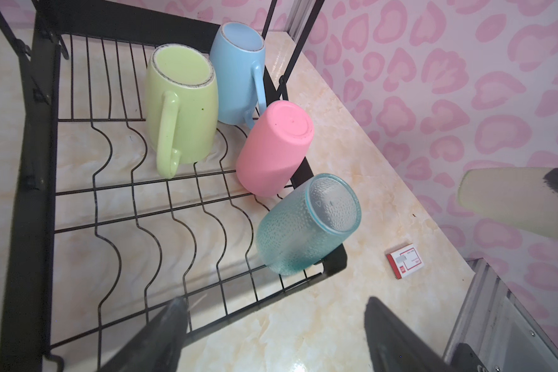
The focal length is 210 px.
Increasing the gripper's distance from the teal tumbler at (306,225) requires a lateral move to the left.
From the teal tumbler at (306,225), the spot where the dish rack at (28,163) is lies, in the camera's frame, 23 cm left, 5 cm up and 1 cm back.
